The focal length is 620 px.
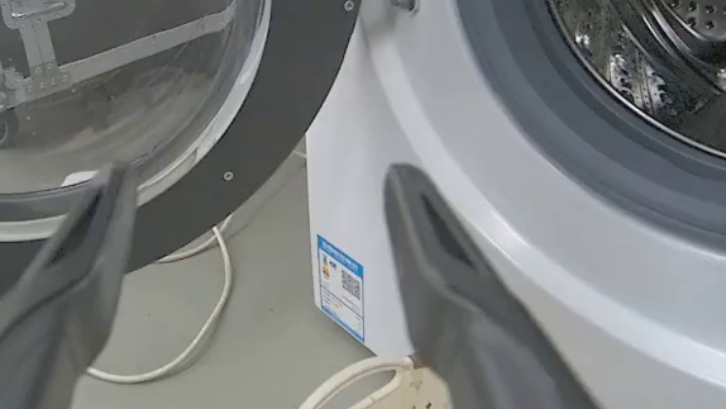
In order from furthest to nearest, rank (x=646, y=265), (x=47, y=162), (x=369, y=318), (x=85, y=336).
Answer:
(x=369, y=318) → (x=646, y=265) → (x=47, y=162) → (x=85, y=336)

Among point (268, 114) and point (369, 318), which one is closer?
point (268, 114)

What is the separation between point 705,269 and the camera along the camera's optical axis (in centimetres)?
40.2

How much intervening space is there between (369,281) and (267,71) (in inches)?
10.92

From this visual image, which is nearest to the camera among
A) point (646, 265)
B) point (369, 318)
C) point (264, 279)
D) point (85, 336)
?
point (85, 336)

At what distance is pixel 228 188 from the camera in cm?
45.1

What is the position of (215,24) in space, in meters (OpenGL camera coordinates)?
(-0.085, 0.105, -0.347)

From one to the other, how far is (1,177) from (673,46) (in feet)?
2.216

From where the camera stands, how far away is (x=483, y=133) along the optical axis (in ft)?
1.559

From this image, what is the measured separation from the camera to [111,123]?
0.353 meters

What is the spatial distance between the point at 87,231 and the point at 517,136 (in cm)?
39.9

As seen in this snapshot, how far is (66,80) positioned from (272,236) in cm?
57.5

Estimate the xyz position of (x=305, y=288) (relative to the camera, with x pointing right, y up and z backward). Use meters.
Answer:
(-0.075, -0.107, -0.809)

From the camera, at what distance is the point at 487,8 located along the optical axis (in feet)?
1.382

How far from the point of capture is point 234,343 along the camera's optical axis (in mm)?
730

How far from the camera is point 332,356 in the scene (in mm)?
719

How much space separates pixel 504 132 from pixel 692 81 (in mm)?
349

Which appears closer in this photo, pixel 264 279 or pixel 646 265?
pixel 646 265

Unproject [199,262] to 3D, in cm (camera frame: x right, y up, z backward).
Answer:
(-22.4, -8.1, -83.7)

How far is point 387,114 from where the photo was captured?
51.1 centimetres

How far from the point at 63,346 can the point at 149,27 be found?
0.297 metres

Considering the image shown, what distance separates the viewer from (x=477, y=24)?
431 mm
